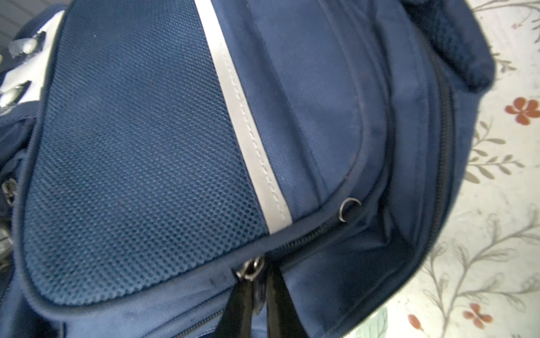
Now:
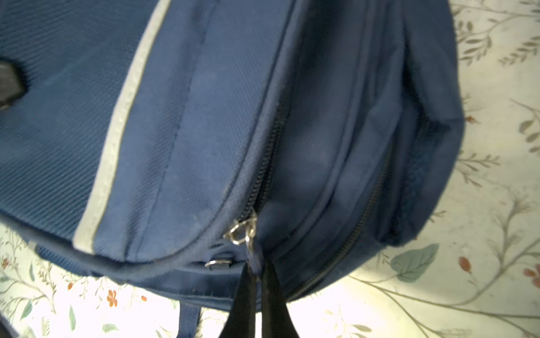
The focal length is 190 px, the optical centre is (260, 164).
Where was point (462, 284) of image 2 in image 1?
out of view
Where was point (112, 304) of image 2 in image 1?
out of view
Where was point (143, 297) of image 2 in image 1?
out of view
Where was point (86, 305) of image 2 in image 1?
out of view
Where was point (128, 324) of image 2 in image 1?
out of view
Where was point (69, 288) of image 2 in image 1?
out of view
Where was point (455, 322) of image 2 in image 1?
out of view
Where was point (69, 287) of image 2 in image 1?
out of view
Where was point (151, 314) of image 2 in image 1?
out of view
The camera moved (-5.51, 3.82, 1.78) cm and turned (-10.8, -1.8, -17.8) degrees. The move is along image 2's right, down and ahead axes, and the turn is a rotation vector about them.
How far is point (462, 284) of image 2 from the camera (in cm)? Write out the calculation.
In image 1: out of view, so can't triangulate
Depth ≈ 11.9 cm
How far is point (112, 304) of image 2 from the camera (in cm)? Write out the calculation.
In image 1: out of view, so can't triangulate
Depth ≈ 21.2 cm
